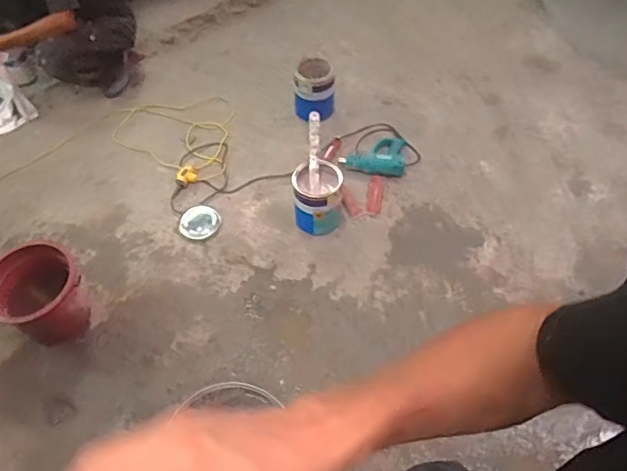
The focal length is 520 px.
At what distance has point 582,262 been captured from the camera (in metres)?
1.84

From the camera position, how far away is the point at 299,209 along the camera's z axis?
5.607 ft

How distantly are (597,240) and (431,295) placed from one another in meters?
0.69

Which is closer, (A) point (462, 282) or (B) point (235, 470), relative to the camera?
(B) point (235, 470)

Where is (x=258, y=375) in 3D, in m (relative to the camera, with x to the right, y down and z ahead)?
(-0.159, 0.404, 1.496)

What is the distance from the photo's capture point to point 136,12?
216.1cm

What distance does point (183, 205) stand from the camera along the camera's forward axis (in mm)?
1844

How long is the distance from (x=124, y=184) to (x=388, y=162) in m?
0.97

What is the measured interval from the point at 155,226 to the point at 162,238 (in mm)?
54

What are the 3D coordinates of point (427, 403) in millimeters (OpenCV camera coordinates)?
(72, 107, 336)

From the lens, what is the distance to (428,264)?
176.5 cm

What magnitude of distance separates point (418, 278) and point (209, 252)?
687mm

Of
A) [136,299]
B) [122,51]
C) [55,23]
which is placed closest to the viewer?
[136,299]

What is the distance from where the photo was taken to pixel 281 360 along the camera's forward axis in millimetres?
1506

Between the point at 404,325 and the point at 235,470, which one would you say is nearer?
the point at 235,470

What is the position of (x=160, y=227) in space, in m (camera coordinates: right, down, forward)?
(-0.533, -0.028, 1.797)

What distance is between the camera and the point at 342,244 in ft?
5.85

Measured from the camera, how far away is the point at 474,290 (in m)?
1.73

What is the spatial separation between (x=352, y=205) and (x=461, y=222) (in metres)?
0.40

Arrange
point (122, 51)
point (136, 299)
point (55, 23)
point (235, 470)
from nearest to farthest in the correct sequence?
1. point (235, 470)
2. point (136, 299)
3. point (55, 23)
4. point (122, 51)

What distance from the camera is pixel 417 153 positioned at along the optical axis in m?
2.06

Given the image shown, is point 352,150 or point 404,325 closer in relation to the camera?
point 404,325

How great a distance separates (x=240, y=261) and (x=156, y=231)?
0.32 metres
